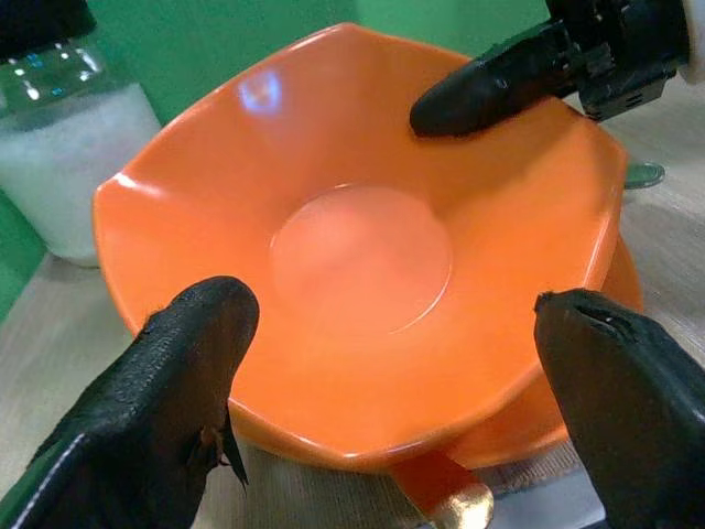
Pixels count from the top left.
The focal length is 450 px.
[INFO] the surface at (383, 206) → the bowl at (364, 252) length: 31 millimetres
[INFO] real distance the surface at (264, 87) to the surface at (355, 88): 47 millimetres
[INFO] farther target (the surface at (442, 89), the surface at (264, 87)): the surface at (264, 87)
[INFO] shallower of the surface at (119, 300) and the bowl at (364, 252): the surface at (119, 300)
[INFO] dist the surface at (443, 172) to the surface at (119, 300): 154 millimetres
[INFO] camera-to-surface at (383, 206) distance: 238 millimetres
